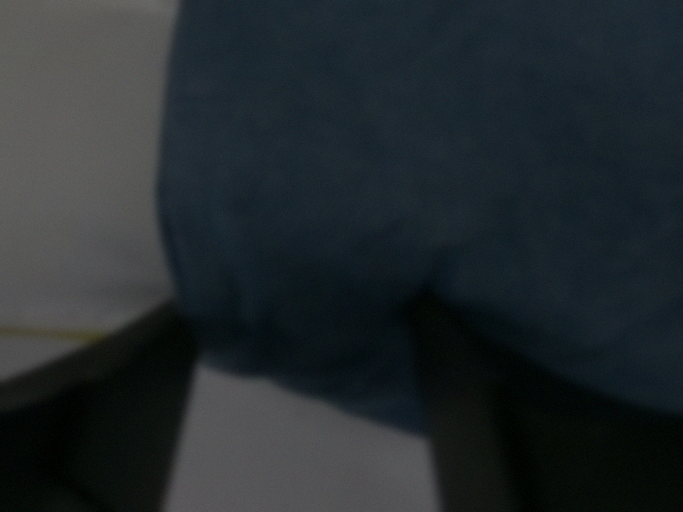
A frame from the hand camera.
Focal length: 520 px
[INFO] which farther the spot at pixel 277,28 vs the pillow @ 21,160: the pillow @ 21,160
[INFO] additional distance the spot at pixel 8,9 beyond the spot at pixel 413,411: 25 millimeters
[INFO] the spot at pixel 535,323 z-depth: 145 millimeters
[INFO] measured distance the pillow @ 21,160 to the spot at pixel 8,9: 55 millimeters
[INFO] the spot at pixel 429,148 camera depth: 142 millimeters
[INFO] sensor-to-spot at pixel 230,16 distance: 148 millimeters
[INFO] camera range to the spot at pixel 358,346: 142 millimeters
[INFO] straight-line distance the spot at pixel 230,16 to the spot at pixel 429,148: 69 millimeters
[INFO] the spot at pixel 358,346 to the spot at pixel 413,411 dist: 32 millimeters
